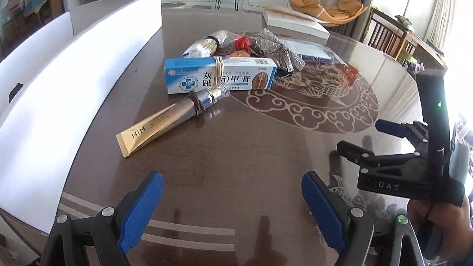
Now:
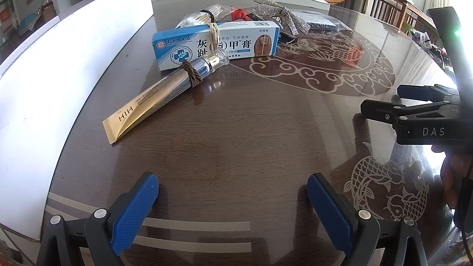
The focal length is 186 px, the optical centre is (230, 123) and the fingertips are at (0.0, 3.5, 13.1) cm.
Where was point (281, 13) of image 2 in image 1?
[280, 50]
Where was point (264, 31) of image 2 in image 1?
[262, 69]
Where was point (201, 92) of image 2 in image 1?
[203, 117]
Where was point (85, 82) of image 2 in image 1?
[98, 93]
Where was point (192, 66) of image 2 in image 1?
[198, 97]
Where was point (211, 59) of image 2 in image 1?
[214, 92]
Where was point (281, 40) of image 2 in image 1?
[277, 74]
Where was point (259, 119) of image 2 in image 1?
[249, 150]
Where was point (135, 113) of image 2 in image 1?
[147, 133]
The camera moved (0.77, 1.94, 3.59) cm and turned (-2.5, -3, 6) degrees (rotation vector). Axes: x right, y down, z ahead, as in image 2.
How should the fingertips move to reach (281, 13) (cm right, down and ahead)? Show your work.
Match in image 1: (280, 50)
Lens distortion: too large to triangulate
Estimated depth ≈ 21.8 cm
Right of the camera ≈ 7.1 cm
Down from the camera ≈ -15.2 cm
Offset = (right, down, depth) − fingertips = (7.1, -15.2, 21.8) − (0.0, 3.5, 13.1) = (7.1, -18.7, 8.7) cm
Between the fingers? no
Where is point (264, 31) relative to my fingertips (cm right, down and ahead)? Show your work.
Match in image 1: (262, 69)
Lens distortion: too large to triangulate
Estimated depth ≈ 19.0 cm
Right of the camera ≈ 3.8 cm
Down from the camera ≈ -10.4 cm
Offset = (right, down, depth) − fingertips = (3.8, -10.4, 19.0) − (0.0, 3.5, 13.1) = (3.8, -13.9, 5.9) cm
Between the fingers? no
